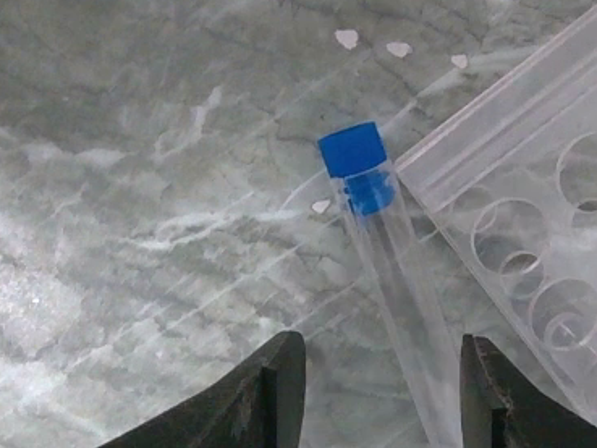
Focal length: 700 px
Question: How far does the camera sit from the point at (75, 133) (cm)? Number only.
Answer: 15.1

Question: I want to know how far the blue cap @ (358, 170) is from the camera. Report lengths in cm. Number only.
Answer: 14.4

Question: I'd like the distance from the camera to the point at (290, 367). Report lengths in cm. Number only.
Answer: 14.1

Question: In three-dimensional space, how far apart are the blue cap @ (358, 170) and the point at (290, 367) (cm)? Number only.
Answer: 4.2

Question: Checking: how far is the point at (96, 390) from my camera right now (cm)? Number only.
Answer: 16.2

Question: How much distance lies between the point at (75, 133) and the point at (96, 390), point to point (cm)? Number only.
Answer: 5.6

